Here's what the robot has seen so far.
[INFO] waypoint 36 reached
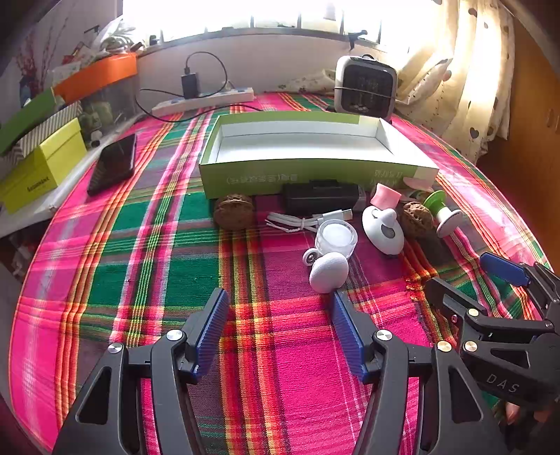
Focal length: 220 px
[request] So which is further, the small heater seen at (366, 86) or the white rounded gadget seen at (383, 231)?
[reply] small heater
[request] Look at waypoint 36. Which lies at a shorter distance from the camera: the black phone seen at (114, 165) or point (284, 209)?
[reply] point (284, 209)
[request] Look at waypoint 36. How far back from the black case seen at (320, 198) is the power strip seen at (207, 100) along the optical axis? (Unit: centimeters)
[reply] 24.9
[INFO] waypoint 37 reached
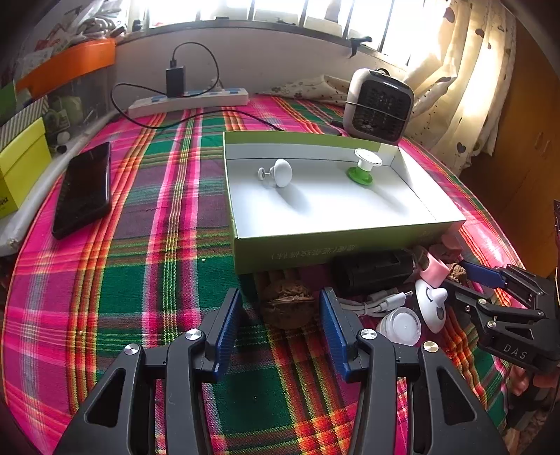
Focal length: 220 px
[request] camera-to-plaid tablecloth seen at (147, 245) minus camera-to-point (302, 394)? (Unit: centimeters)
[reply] 4.6
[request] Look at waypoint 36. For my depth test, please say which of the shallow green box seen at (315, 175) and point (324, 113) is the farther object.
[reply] point (324, 113)
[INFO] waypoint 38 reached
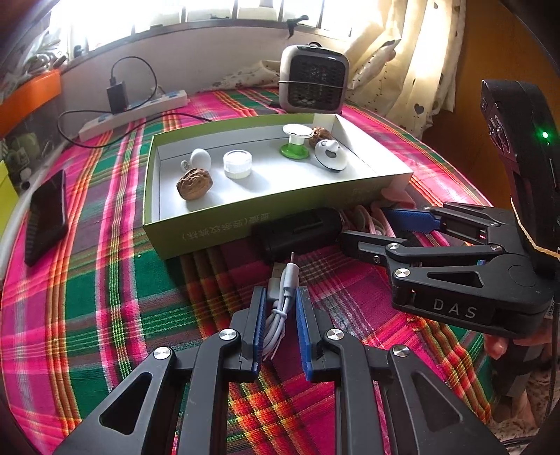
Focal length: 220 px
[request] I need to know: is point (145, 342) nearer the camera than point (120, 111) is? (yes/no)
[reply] Yes.
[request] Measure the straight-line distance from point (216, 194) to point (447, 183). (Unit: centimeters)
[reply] 34.0
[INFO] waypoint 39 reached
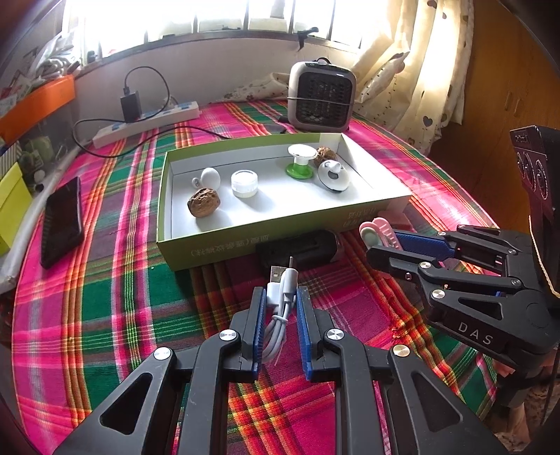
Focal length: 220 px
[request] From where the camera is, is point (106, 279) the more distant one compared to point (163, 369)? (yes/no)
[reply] Yes.
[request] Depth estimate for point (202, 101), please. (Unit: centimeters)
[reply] 48.5
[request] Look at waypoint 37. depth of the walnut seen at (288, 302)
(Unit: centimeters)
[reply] 10.6
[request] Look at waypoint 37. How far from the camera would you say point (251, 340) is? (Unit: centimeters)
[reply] 11.1
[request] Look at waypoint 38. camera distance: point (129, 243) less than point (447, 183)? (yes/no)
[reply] Yes.
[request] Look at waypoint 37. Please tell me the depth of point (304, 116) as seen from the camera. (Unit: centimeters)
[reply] 37.6
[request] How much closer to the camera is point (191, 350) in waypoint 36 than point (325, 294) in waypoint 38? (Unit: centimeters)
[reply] 6.6
